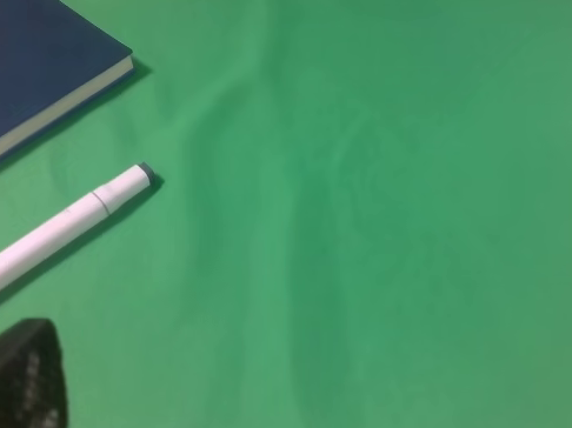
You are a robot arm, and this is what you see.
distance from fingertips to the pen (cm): 33
